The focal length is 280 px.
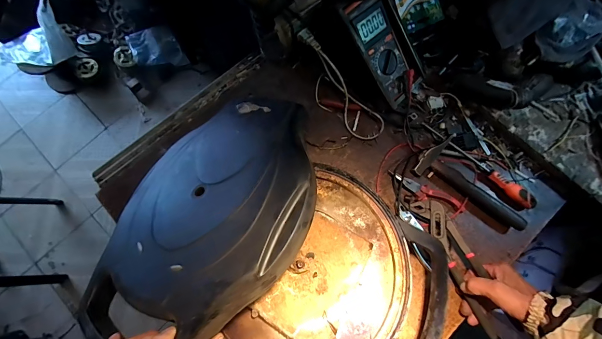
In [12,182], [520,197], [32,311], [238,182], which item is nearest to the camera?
[238,182]

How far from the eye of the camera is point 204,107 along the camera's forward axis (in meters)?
0.574

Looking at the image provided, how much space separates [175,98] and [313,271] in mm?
1303

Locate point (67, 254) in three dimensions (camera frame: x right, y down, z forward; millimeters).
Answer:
(-977, 354, 1191)

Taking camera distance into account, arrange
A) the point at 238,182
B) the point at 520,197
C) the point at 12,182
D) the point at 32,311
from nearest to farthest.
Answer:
the point at 238,182 < the point at 520,197 < the point at 32,311 < the point at 12,182

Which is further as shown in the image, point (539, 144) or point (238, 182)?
point (539, 144)

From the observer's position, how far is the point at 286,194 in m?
0.365

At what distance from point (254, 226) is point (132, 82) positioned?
1.358 metres

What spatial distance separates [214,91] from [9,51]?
52.50 inches

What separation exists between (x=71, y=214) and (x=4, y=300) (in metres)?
0.390

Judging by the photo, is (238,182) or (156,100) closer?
(238,182)

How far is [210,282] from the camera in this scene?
0.322m

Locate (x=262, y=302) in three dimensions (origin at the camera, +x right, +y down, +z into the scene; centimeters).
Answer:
(-5.2, 18.0, 38.5)

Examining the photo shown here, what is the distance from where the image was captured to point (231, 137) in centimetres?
44.5

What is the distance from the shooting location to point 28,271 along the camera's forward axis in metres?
1.155

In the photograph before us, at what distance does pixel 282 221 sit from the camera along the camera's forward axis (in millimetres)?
350

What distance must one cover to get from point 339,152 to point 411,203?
159mm

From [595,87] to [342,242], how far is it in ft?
1.903

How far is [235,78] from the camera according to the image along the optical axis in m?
0.583

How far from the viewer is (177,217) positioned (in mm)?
391

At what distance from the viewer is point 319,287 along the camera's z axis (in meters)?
0.396

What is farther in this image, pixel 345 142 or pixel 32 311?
pixel 32 311

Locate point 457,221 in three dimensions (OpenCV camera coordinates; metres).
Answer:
(0.284, 0.094, 0.516)
